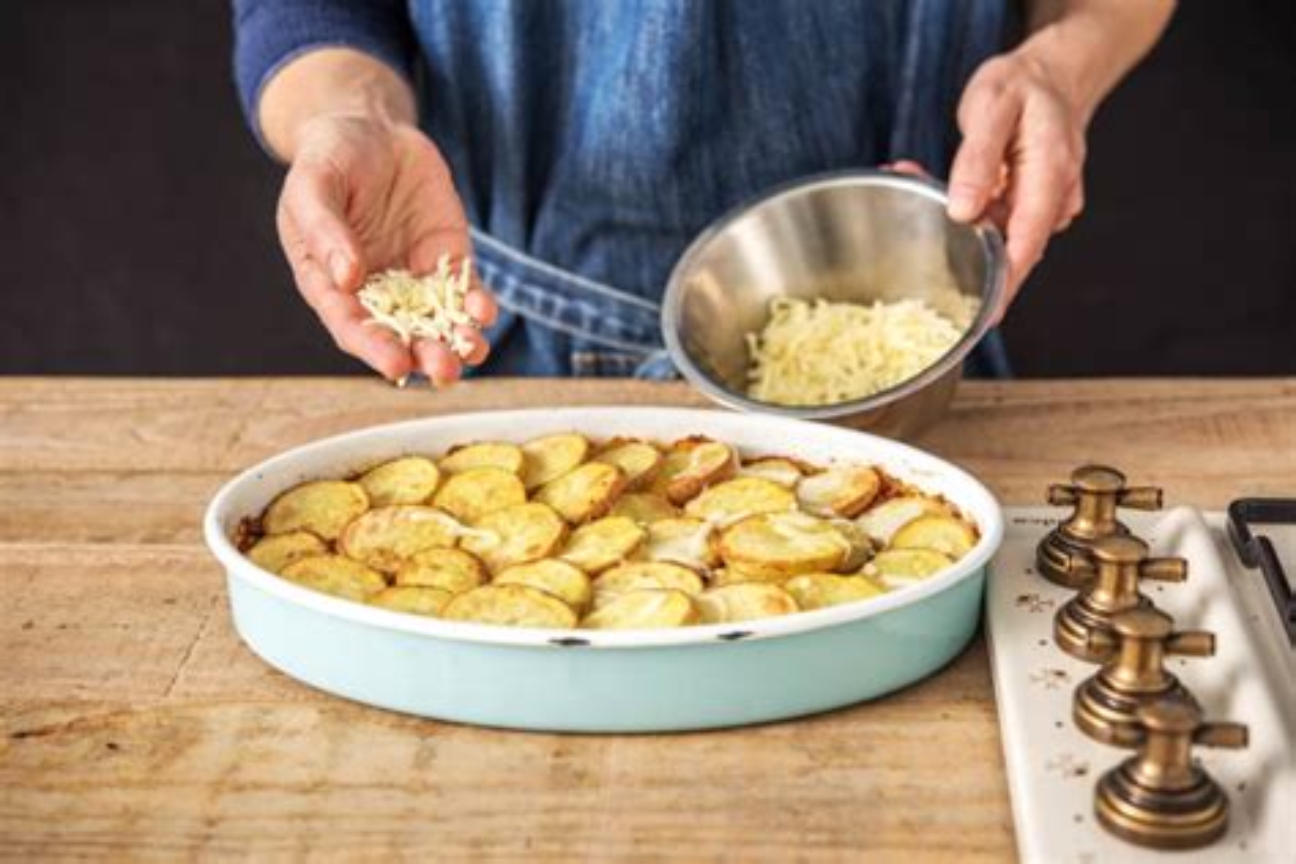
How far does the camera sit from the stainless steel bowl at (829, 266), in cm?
about 181.3 cm
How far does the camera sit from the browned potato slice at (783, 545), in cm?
about 145.0 cm
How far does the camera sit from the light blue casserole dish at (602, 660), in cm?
about 136.2 cm
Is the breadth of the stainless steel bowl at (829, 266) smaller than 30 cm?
yes
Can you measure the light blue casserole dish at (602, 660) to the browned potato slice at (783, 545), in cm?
about 12.7 cm
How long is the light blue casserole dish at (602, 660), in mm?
about 319 mm
